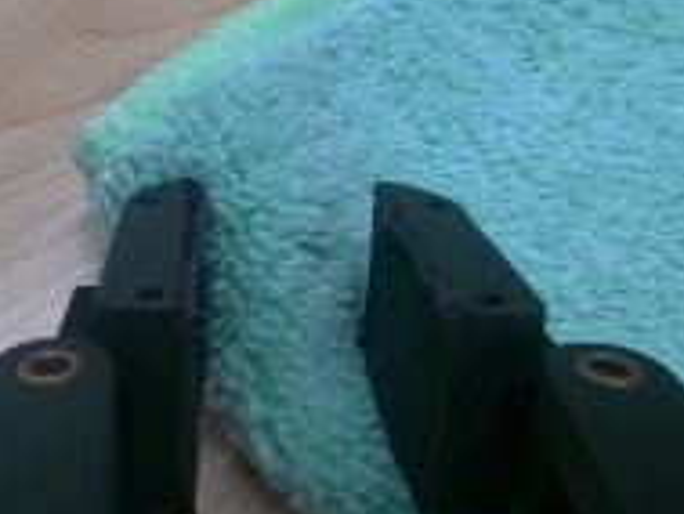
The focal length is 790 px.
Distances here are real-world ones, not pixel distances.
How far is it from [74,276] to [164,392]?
0.05 meters

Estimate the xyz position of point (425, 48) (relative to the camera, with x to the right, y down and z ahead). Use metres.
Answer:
(0.013, -0.033, 0.129)

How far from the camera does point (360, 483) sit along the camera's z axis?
99mm

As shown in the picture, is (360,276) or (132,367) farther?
(360,276)

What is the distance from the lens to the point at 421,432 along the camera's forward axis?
0.279 ft

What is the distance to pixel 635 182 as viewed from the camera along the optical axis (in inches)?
4.99

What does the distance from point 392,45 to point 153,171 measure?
4.5cm

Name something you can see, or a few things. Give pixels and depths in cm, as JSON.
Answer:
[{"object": "towel", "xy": [642, 153], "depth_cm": 13.0}]

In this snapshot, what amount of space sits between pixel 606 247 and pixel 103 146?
0.07 metres

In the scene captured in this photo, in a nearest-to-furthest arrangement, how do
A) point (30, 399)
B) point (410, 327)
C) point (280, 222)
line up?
point (30, 399) < point (410, 327) < point (280, 222)

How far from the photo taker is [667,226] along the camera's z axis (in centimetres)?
12.4

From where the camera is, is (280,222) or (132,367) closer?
(132,367)

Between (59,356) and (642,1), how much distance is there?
0.385 ft

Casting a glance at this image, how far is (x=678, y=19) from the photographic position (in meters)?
0.14

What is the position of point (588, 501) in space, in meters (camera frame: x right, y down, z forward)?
(0.019, 0.019, 0.064)

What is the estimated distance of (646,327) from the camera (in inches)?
4.52

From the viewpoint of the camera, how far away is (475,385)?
78mm

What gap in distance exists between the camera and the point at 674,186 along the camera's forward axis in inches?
5.04
